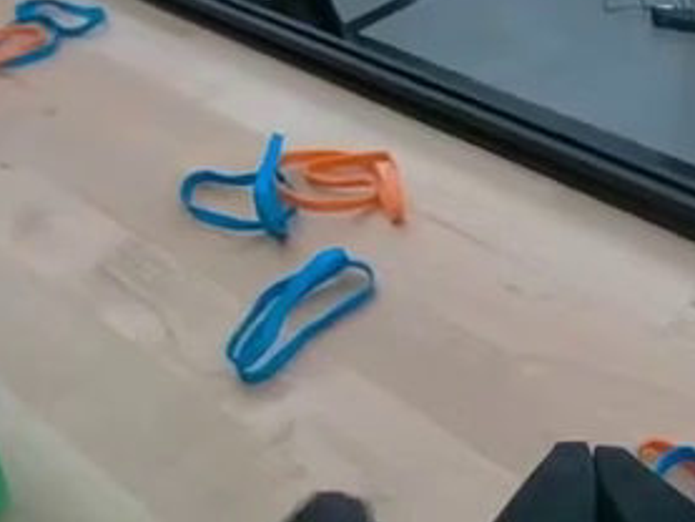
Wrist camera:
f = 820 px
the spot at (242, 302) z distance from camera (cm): 38.7
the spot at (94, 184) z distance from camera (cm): 47.6
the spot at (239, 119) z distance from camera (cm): 50.9
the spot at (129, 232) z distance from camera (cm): 43.9
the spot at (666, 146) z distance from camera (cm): 180.3
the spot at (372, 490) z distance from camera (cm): 29.8
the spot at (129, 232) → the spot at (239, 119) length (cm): 10.8
